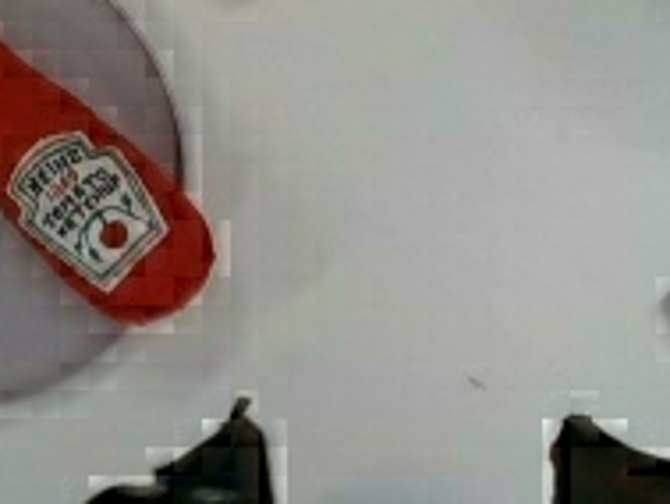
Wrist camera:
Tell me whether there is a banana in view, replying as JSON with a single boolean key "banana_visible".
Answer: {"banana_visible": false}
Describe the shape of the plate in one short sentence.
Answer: The plate is round.
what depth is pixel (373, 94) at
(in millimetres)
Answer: 559
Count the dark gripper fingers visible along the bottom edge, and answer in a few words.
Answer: Two fingers
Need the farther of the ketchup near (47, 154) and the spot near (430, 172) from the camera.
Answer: spot near (430, 172)
